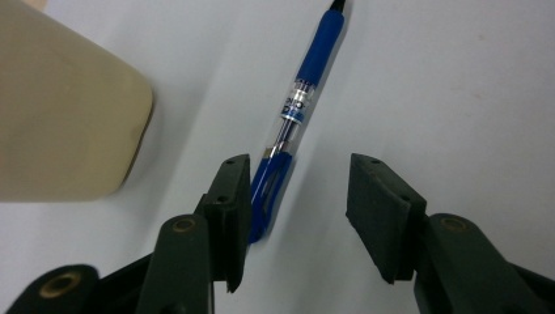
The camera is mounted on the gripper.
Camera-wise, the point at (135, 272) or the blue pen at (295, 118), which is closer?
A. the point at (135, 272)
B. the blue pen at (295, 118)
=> A
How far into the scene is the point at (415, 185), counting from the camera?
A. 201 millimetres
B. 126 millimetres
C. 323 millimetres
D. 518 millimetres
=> B
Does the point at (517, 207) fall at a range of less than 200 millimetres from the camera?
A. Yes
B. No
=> A
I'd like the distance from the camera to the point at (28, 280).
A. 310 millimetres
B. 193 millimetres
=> B
